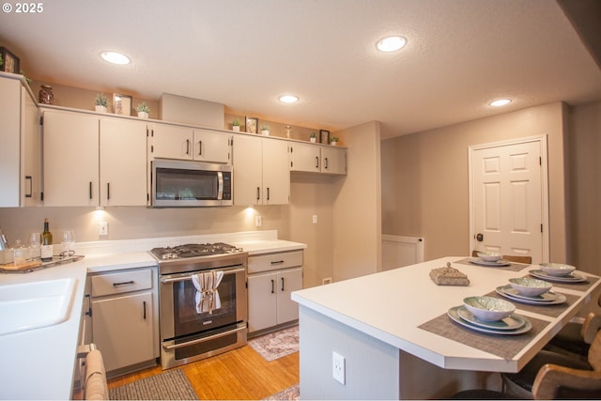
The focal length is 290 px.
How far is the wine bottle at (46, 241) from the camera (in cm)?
229.6
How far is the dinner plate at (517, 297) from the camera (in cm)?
137.2
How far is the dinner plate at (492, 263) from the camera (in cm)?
214.8
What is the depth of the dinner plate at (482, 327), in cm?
104.2
